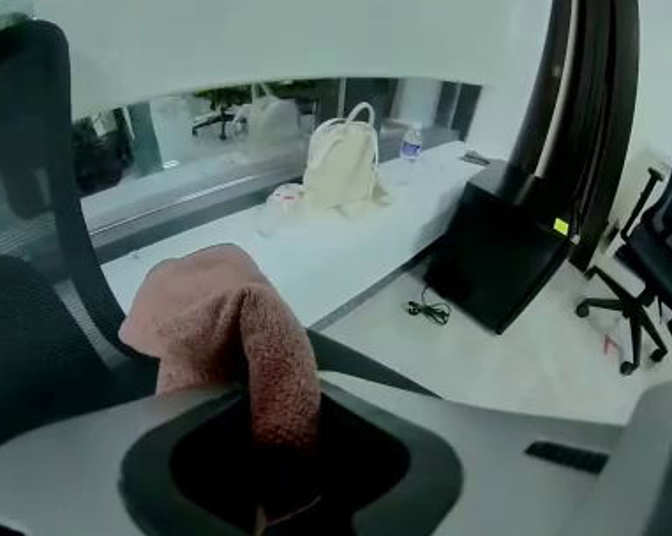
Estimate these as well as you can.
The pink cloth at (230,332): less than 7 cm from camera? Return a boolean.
false
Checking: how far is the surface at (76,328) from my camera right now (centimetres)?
22.0 cm.
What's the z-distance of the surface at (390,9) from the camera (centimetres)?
51.2 cm.
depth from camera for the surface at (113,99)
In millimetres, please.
281 mm or so.
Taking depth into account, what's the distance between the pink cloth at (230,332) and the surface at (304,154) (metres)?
Somewhere around 0.942 m.
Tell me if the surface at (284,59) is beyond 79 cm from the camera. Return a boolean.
false
